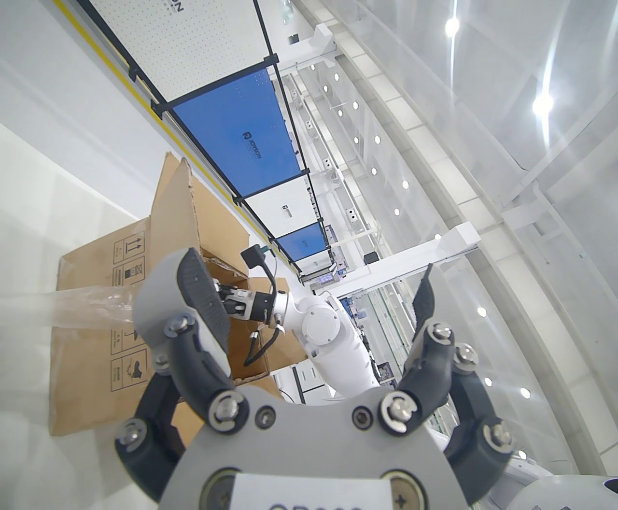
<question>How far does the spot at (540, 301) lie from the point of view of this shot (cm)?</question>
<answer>That's 567.2 cm.</answer>
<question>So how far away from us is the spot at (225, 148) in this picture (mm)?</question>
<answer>The spot at (225, 148) sits about 2597 mm away.</answer>
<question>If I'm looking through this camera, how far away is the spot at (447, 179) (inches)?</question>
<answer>The camera is 270.2 in from the spot at (447, 179).</answer>
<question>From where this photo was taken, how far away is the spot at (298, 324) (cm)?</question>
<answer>The depth is 43.5 cm.</answer>
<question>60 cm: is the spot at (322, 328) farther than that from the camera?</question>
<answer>no</answer>
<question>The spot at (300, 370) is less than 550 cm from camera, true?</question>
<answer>yes</answer>
